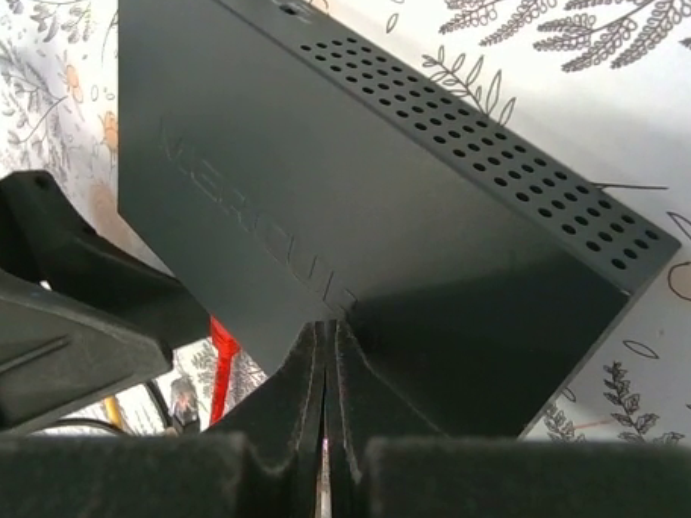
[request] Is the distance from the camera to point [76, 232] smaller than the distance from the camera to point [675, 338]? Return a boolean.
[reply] False
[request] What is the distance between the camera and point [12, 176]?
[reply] 254 mm
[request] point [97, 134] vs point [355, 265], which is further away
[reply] Point [97, 134]
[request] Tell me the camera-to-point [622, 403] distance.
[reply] 131 mm
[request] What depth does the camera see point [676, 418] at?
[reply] 124 mm
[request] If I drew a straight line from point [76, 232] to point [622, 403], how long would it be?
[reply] 217 mm
